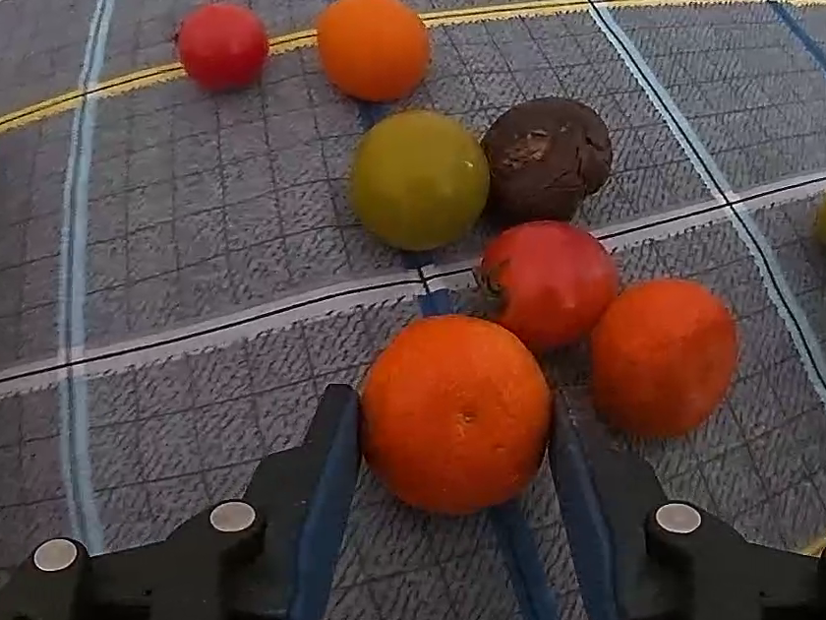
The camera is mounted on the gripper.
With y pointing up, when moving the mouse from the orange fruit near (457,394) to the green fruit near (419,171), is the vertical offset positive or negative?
positive
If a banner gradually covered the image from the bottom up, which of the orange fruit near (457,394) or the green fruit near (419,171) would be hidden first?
the orange fruit
